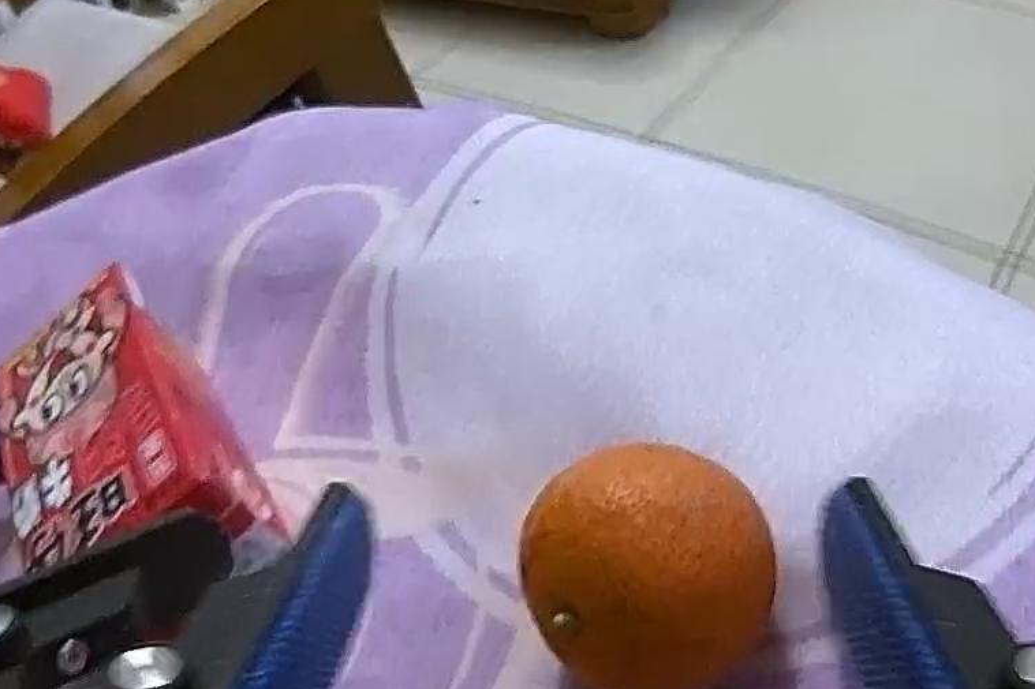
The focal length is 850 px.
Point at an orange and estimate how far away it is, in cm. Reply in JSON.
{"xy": [649, 570], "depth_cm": 10.5}
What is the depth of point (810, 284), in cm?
15.4
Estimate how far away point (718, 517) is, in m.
0.11
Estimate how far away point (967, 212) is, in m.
1.12
